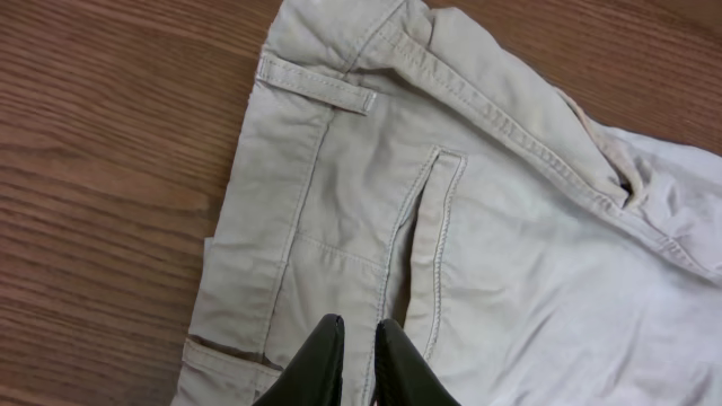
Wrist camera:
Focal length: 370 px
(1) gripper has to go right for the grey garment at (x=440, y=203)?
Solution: Yes.
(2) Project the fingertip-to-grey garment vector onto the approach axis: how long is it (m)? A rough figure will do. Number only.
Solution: 0.09
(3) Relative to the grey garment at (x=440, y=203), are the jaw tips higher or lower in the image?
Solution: Lower.
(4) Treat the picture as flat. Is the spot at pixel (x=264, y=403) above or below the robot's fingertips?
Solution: Below.
